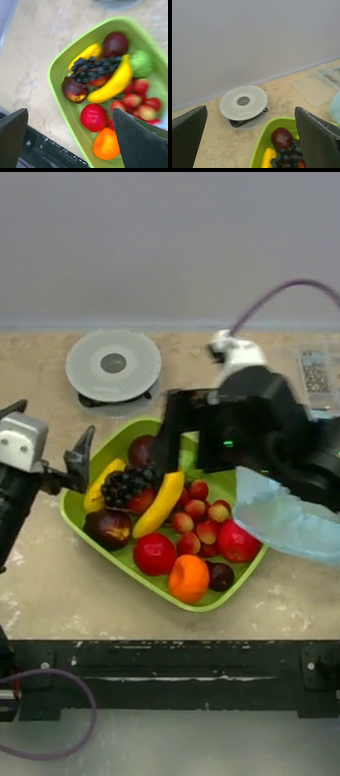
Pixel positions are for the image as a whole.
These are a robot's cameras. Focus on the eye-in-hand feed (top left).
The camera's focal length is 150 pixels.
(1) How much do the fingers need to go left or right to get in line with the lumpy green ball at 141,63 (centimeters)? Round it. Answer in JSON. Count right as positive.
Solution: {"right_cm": 16}
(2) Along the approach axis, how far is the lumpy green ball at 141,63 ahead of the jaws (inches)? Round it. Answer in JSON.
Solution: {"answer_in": 8}
